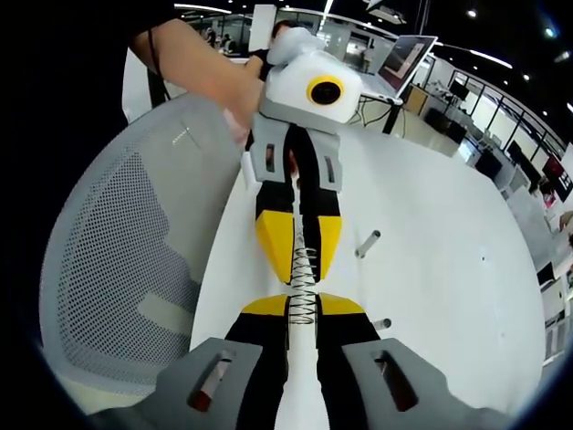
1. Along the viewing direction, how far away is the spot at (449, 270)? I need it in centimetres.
25.9
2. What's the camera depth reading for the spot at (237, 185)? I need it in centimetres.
33.2
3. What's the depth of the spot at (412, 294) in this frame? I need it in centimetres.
23.1
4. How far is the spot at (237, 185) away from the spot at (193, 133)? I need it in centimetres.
12.0
